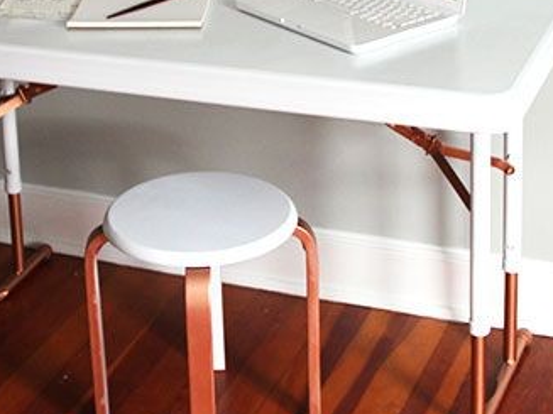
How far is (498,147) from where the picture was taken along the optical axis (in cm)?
301

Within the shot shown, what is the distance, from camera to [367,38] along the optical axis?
246 centimetres

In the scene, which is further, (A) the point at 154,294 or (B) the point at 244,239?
(A) the point at 154,294

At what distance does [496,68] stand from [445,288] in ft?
2.72

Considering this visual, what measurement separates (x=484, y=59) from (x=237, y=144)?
0.87 metres

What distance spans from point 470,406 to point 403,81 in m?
0.74

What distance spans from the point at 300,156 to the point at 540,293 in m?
0.54

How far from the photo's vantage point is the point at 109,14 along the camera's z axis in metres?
2.59

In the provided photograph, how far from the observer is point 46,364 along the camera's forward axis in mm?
3009

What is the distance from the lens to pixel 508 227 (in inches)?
110

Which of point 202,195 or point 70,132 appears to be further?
point 70,132

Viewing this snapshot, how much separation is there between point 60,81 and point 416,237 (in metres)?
0.90

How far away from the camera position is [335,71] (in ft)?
7.78

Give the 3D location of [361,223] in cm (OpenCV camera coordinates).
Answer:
(17, 3, 313)

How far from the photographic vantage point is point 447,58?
241 cm

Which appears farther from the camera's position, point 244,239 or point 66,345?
point 66,345

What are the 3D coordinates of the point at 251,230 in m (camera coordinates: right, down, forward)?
(-0.04, 0.04, 2.52)

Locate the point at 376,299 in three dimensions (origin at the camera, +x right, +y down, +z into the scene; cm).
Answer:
(20, 19, 317)

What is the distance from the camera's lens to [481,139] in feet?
8.03

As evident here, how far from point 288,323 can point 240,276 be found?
19cm

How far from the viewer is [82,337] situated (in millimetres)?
3098
